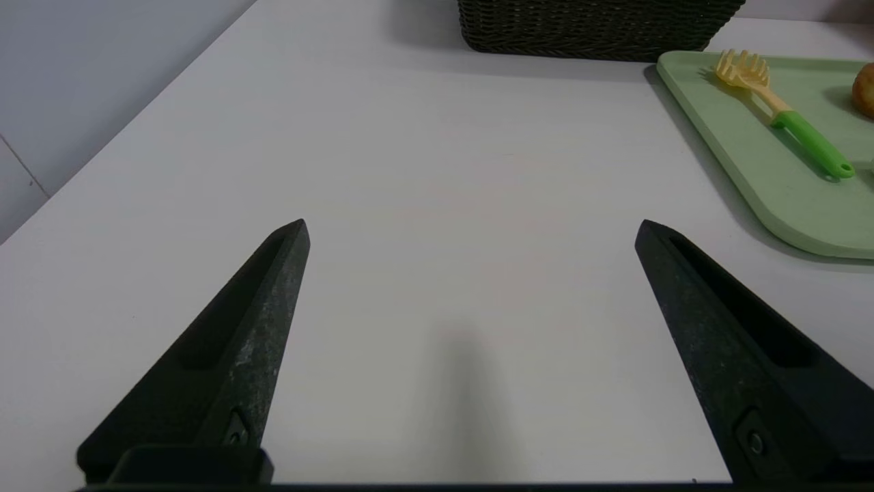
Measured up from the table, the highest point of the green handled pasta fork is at 16 mm.
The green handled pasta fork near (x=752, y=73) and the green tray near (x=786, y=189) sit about 161 mm from each other.
